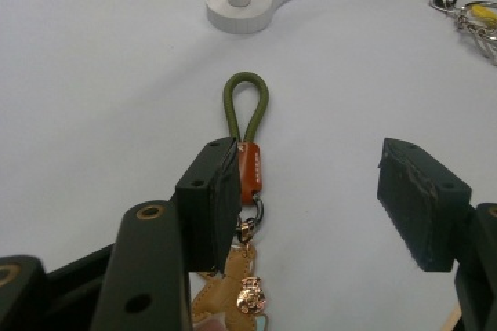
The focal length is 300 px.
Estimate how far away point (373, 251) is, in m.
0.187
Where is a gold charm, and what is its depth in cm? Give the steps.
Pixel: (251, 301)
Edges: (239, 295), (264, 295)
Size in the image = 264 - 239 = 25 px
Real size ~ 1.4 cm
Depth = focal length * real size / size in the image = 300 * 1.4 / 25 = 16.8 cm
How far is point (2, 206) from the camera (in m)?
0.177
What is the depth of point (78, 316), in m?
0.065
